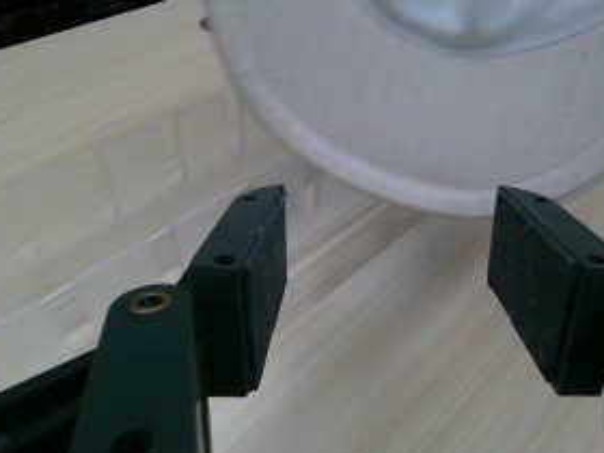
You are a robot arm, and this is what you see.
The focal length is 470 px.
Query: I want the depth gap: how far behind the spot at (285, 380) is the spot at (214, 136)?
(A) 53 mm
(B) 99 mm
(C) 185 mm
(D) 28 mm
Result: A
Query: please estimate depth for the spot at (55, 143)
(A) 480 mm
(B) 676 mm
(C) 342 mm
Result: C
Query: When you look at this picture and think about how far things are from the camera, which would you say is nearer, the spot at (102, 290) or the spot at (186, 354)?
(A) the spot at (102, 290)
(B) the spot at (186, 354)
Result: B
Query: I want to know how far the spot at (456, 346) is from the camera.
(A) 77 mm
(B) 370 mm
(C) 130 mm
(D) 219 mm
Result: D
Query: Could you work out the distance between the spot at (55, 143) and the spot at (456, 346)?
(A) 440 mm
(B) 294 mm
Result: B
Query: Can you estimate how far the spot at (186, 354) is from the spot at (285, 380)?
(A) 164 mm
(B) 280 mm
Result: A
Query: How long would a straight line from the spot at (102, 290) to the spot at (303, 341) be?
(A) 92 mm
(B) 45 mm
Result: A
